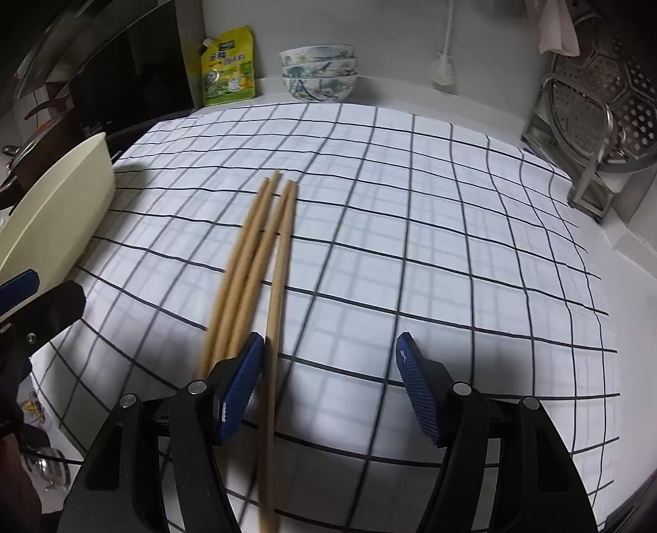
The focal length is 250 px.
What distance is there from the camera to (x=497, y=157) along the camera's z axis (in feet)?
0.73

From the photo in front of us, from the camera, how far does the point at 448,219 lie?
0.582ft

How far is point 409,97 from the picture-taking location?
1.162 feet

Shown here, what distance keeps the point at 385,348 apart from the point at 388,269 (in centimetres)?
5.1

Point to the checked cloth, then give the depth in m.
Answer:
(410, 229), 0.171 m

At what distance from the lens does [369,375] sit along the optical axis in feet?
0.38

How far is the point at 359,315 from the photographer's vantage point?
134 mm

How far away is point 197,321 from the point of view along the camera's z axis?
131 millimetres

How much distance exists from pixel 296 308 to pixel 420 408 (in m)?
0.08

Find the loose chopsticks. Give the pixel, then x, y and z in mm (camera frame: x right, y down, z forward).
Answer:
(257, 262), at (-44, -10, 149)

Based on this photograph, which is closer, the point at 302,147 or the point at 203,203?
the point at 203,203

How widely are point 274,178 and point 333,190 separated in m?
0.05

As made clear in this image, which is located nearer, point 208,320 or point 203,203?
point 208,320

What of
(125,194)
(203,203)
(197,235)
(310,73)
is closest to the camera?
(197,235)

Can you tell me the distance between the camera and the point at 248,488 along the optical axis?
8.1 cm

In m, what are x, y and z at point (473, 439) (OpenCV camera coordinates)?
(0.039, 0.043, 0.050)

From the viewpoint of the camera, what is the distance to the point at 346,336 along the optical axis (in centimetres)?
12.8

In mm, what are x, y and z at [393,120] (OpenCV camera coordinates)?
(76, -192, 254)

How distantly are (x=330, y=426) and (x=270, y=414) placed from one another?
2.8 cm
